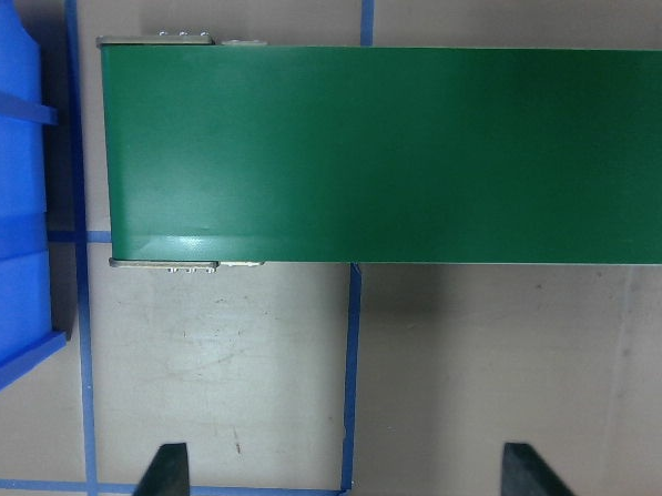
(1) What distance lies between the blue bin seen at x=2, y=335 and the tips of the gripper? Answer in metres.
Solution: 0.325 metres
